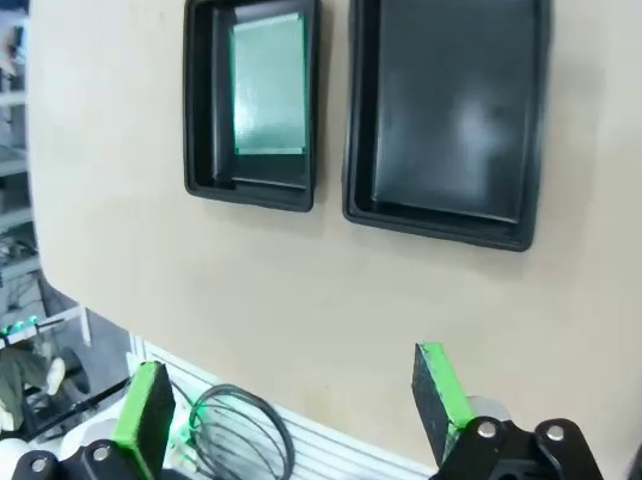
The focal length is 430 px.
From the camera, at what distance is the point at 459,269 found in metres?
0.316

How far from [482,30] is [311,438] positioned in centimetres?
61.9

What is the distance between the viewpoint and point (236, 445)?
74.5 cm

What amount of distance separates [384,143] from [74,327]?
2.897 metres

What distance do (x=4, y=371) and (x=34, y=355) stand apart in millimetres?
271

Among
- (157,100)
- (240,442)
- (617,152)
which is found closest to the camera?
(617,152)

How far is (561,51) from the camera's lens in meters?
0.241

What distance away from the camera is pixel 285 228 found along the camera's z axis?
38.7 cm

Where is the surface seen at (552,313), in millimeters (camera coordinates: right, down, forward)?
(171, 53, 285)

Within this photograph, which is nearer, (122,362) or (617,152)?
(617,152)

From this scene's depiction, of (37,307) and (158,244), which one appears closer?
(158,244)

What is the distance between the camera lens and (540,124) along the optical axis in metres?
0.237

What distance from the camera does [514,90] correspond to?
0.861 ft

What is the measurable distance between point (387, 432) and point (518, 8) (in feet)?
1.238

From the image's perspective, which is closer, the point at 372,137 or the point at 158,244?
the point at 372,137

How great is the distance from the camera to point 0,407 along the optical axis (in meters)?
1.955

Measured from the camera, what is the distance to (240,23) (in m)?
0.355

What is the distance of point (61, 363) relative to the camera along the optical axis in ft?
8.308

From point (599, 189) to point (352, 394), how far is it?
0.927 feet

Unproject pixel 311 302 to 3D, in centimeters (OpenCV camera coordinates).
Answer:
(-0.9, 5.7, 39.3)

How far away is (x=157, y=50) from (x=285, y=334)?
331 millimetres

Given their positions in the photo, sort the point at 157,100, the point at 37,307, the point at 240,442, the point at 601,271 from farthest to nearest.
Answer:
the point at 37,307 > the point at 240,442 > the point at 157,100 > the point at 601,271

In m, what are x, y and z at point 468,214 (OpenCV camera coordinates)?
(0.106, -0.019, 0.301)
